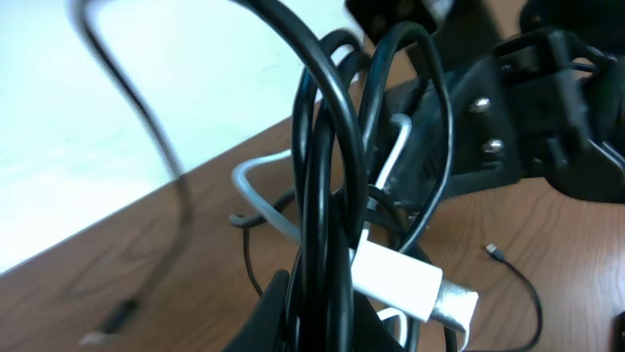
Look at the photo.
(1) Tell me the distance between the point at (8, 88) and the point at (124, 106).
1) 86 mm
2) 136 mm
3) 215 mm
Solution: 2
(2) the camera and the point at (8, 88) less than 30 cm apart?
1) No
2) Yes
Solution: 1
